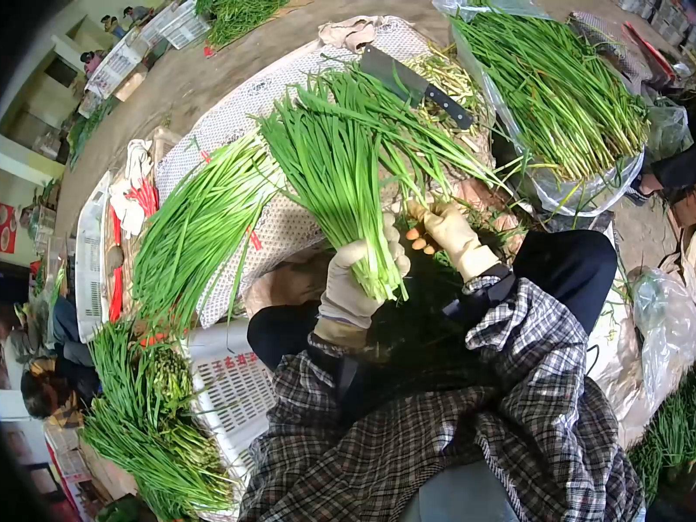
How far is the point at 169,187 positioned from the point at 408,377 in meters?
0.685

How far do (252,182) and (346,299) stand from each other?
0.876ft

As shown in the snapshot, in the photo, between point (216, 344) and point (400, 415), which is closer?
point (400, 415)

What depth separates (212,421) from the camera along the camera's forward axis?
473 mm

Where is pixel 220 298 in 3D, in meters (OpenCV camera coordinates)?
(-0.262, 0.075, 0.501)

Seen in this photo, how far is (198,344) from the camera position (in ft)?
1.844

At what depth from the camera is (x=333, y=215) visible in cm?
36.2

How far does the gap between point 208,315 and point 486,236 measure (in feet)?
2.360

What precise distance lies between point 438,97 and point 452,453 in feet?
1.607

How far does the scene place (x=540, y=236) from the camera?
45.0cm

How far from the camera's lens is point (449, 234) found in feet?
1.102

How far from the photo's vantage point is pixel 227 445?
0.457 metres

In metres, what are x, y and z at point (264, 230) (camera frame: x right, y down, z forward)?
(-0.147, -0.053, 0.451)

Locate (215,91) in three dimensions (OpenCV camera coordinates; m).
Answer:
(-0.780, -0.950, 1.163)

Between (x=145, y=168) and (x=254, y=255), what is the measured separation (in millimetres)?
527

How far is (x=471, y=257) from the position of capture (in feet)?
1.037

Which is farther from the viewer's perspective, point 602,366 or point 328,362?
point 602,366

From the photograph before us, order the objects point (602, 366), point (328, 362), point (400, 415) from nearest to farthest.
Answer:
point (400, 415)
point (328, 362)
point (602, 366)

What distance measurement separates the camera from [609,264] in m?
0.250

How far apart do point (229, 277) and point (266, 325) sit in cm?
13.4

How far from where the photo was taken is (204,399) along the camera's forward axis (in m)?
0.489

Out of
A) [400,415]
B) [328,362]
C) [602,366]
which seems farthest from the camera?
[602,366]
